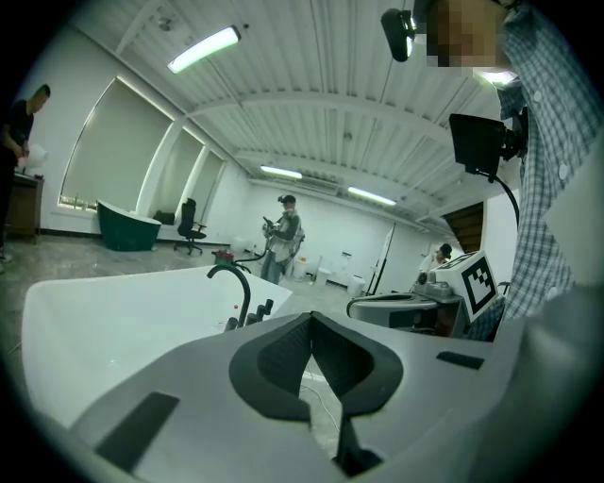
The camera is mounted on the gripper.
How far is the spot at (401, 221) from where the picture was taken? It's roughly 404 centimetres from the lens.
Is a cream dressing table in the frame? No
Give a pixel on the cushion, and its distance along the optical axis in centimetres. The camera can't see the cushion from here.
